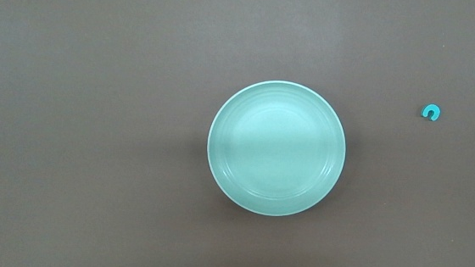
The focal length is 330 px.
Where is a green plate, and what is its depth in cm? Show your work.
Position in the image: (276, 141)
Edges: (228, 100), (324, 196)
Size in the image = √((324 - 228)² + (196 - 100)²) = 136 px
Physical size ≈ 19.5 cm
Distance from the camera = focal length × physical size / size in the image = 330 × 19.5 / 136 = 47.3 cm
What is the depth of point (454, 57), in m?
0.46
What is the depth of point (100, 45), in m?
0.46
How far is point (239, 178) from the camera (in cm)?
49.8
